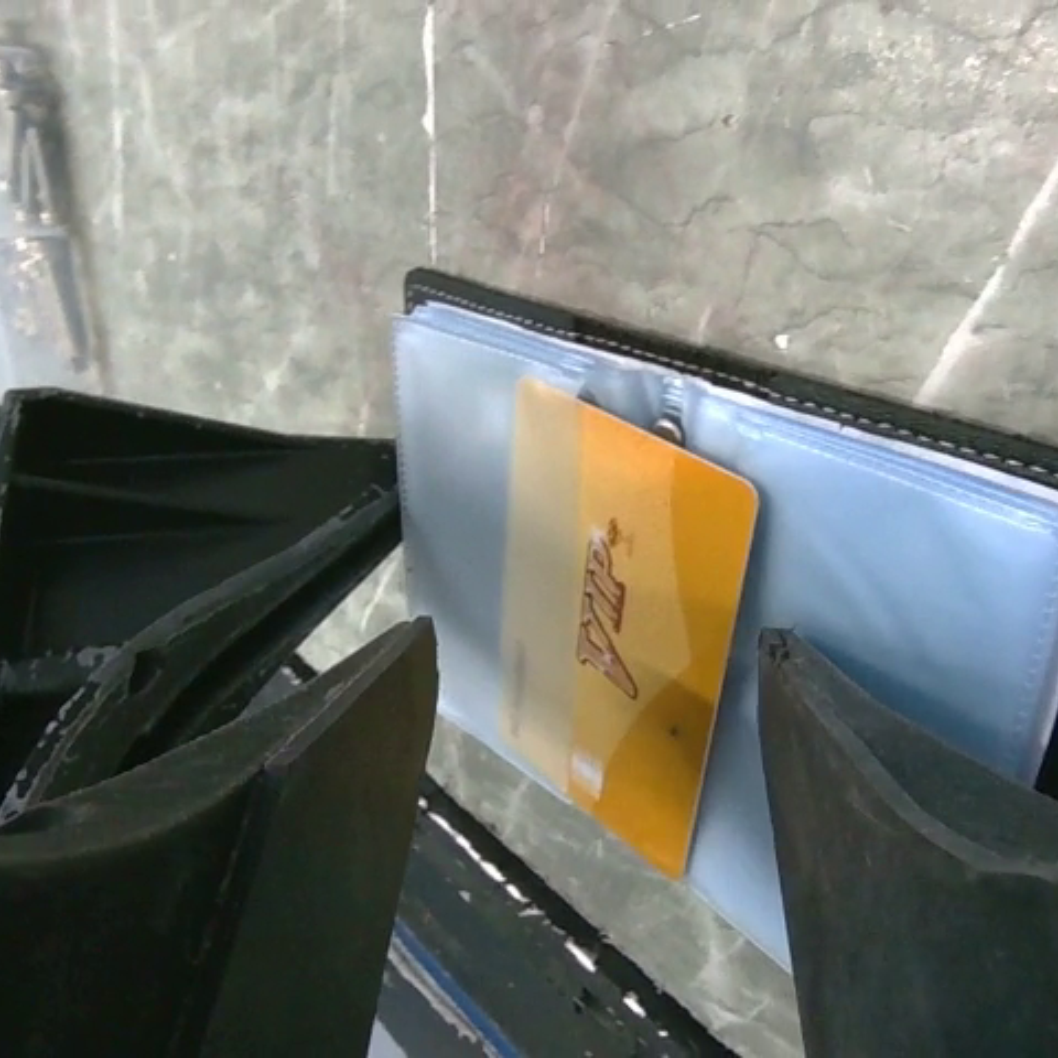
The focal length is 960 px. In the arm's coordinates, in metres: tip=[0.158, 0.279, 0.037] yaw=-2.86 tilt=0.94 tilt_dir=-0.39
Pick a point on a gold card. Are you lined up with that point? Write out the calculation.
Gold card: at (629, 512)
Spot straight below the gripper: (671, 612)
Gap right in the image ≈ -0.009 m
Gap up in the image ≈ 0.015 m
Image right, in the arm's axes = (cos(yaw), sin(yaw)) = (cos(-2.86), sin(-2.86)) = (-0.961, -0.278)
Image up, in the arm's axes = (-sin(yaw), cos(yaw)) = (0.278, -0.961)
Move = gap right * image right + gap up * image up = -0.009 * (-0.961, -0.278) + 0.015 * (0.278, -0.961) = (0.013, -0.012) m
Target = tip + move = (0.158, 0.279) + (0.013, -0.012) = (0.171, 0.267) m
Distance to move = sqrt(0.013^2 + (-0.012)^2) = 0.018 m
Lined up (within 0.02 m)? 0.018 < 0.02, so yes
